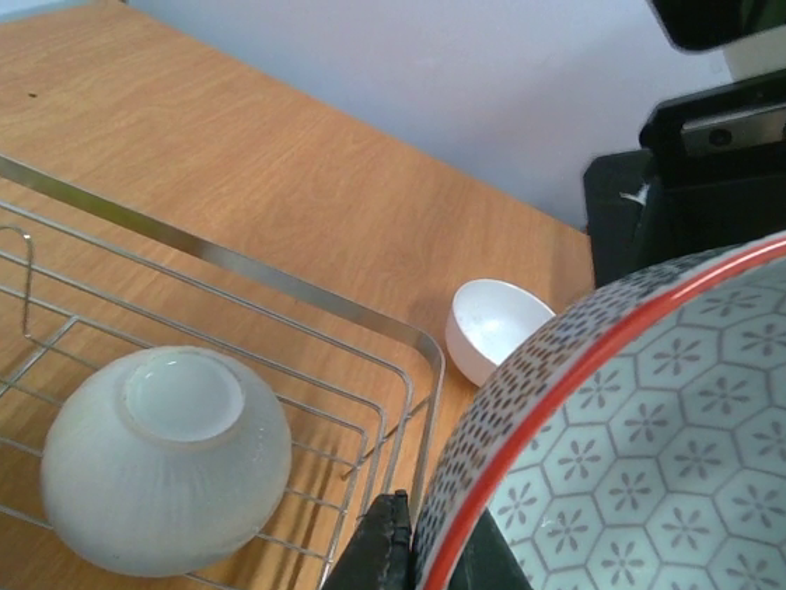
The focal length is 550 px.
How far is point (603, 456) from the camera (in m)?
0.122
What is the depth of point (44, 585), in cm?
25.7
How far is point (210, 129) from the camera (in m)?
0.576
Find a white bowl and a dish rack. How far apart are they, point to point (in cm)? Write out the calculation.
White bowl: at (166, 468), depth ≈ 23.5 cm
Dish rack: at (107, 266), depth ≈ 40.0 cm
Difference across the image ≈ 16.2 cm
Depth difference = 40.0 − 23.5 = 16.5 cm
Distance = √(difference across the image² + depth difference²) = √(16.2² + 16.5²) = 23.1 cm
